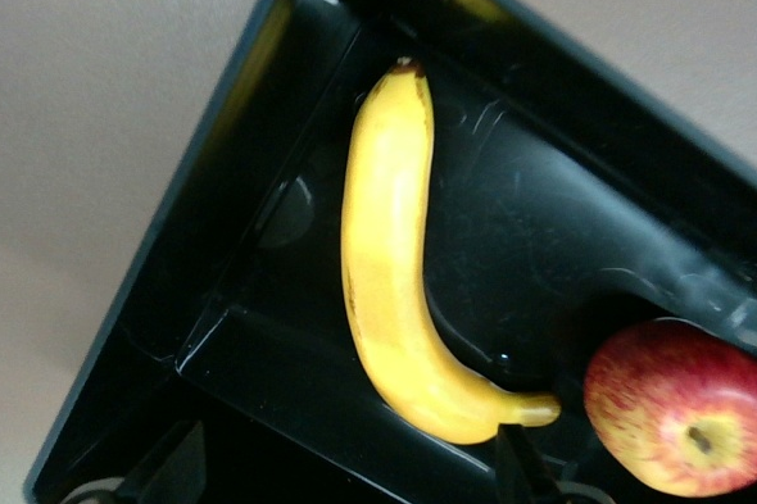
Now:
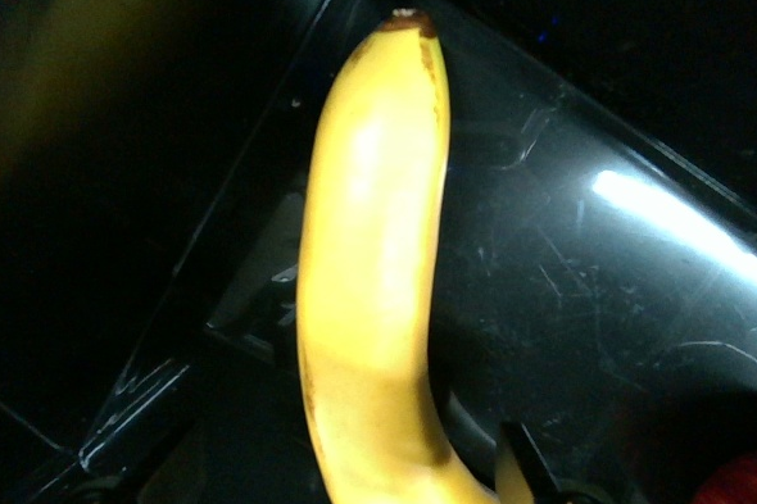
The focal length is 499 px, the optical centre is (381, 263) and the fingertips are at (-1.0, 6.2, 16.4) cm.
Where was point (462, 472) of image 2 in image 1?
[446, 351]
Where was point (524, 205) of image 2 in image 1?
[480, 176]
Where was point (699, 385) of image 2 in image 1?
[594, 290]
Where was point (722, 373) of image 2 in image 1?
[608, 281]
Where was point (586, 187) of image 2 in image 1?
[521, 164]
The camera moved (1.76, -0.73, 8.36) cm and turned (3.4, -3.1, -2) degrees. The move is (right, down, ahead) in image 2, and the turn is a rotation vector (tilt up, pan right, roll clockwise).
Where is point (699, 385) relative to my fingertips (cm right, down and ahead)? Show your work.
Match in image 1: (594, 290)
Lens distortion: small
With the camera's turn undone = (594, 290) rotated by (-3.4, 3.1, 2) degrees = (626, 329)
Parallax in x = 626 - 699 = -73 px
Pixels from centre = 626 - 381 = 245 px
Depth = (focal length * move right - pixels from centre * move ahead) / parallax = (499 * 1.76 - 245 * 8.36) / (-73) = (878.24 - 2048.2) / (-73) = -1169.96 / (-73) = 16.0 cm
Right of the camera = (x - centre x) * depth / focal length = (699 - 381) * 16.0 / 499 = 10.2 cm
Down from the camera = (y - centre y) * depth / focal length = (385 - 263) * 16.0 / 499 = 3.9 cm
From the fingertips = (right, down, depth) - fingertips = (10.2, 3.9, 16.0) - (-1.0, 6.2, 16.4) = (11.2, -2.3, -0.4) cm
Is that point where the fingertips would close? no
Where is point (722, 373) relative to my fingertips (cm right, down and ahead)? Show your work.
Match in image 1: (608, 281)
Lens distortion: small
With the camera's turn undone = (608, 281) rotated by (-3.4, 3.1, 2) degrees = (641, 320)
Parallax in x = 641 - 722 = -81 px
Pixels from centre = 641 - 381 = 260 px
Depth = (focal length * move right - pixels from centre * move ahead) / parallax = (499 * 1.76 - 260 * 8.36) / (-81) = (878.24 - 2173.6) / (-81) = -1295.36 / (-81) = 16.0 cm
Right of the camera ~ 11.1 cm
Down from the camera ~ 3.6 cm
From the fingertips = (right, down, depth) - fingertips = (11.1, 3.6, 16.0) - (-1.0, 6.2, 16.4) = (12.1, -2.6, -0.4) cm
Is that point where the fingertips would close? no
